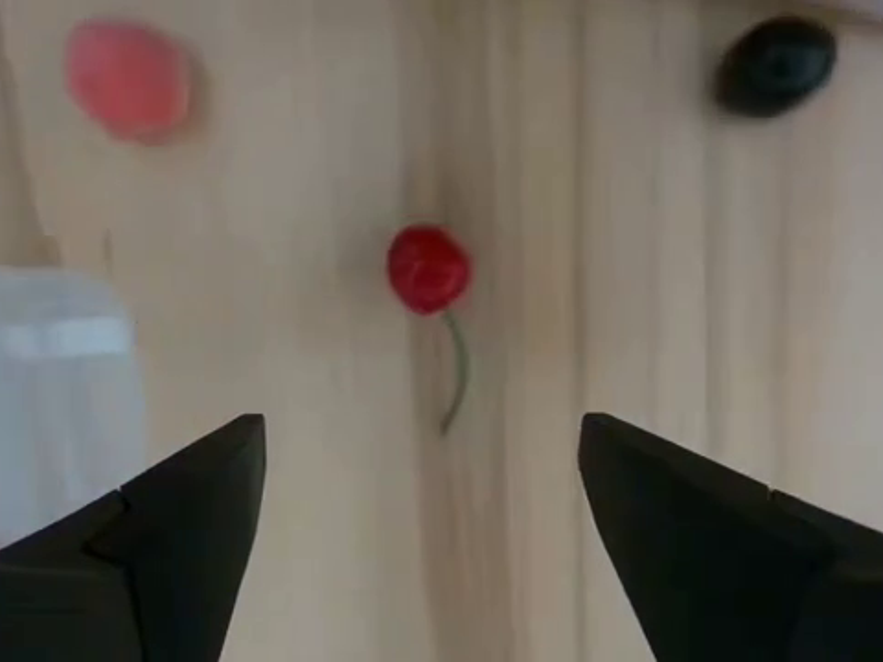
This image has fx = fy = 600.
### Do you know how wide the red fruit at pixel (x=427, y=256) is? Give it in cm. Just the number.
2.4

### How far is the small dark ball at pixel (x=775, y=70) to the red fruit at pixel (x=427, y=256)? Give it in cm. Just the number.
9.7

### camera to the small dark ball distance pls
Give it in cm. Just the number.
14.7

### Looking at this photo, what's the depth of the red fruit at pixel (x=427, y=256)? Give it in cm. Just the number.
16.3

